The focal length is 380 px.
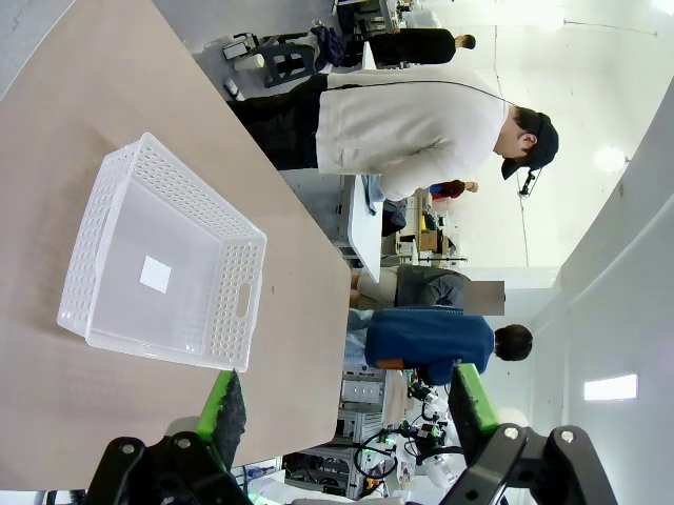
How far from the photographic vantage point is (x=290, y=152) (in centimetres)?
113.9

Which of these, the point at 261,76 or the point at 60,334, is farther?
the point at 261,76

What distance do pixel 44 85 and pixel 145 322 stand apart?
29.8 cm

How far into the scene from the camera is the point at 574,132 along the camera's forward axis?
345.4 centimetres

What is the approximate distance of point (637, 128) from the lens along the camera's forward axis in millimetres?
2994

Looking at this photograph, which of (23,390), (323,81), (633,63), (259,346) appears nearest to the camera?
(23,390)

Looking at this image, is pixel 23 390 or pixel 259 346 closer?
pixel 23 390

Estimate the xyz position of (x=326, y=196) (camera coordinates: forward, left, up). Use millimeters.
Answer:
(2948, 76, 481)

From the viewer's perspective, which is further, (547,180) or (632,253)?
(547,180)

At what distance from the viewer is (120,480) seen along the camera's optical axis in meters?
0.07

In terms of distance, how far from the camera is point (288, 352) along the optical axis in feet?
2.68

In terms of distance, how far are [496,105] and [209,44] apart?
1.53 metres

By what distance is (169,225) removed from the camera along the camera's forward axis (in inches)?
18.48

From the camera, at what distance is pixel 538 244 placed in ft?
12.59

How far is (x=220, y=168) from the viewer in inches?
22.94

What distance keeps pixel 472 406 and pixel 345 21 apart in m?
3.55

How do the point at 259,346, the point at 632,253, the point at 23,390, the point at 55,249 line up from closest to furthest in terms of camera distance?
the point at 23,390 → the point at 55,249 → the point at 259,346 → the point at 632,253

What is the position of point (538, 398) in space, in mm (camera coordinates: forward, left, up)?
(3916, -2411, -1676)

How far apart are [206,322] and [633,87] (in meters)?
4.55

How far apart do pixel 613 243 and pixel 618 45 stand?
2454 millimetres

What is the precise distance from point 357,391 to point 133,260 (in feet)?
9.28

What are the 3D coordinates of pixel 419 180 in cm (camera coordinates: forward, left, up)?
(103.4, -23.1, 21.6)

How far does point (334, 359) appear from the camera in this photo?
1120mm
